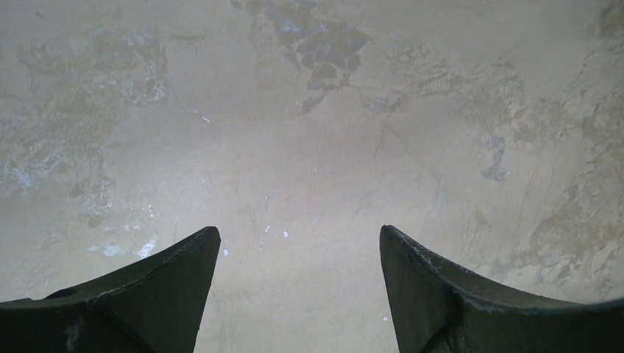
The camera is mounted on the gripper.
camera range to pixel (8, 190) ... 33.4 cm.
pixel (125, 149) depth from viewpoint ... 34.5 cm.
true distance pixel (427, 56) to pixel (449, 164) ... 13.2 cm.
estimated depth of pixel (123, 282) ... 7.9 cm.
distance from camera to pixel (135, 165) ... 34.7 cm.
pixel (427, 56) camera depth ... 37.6 cm.
camera depth of pixel (94, 111) ... 33.8 cm.
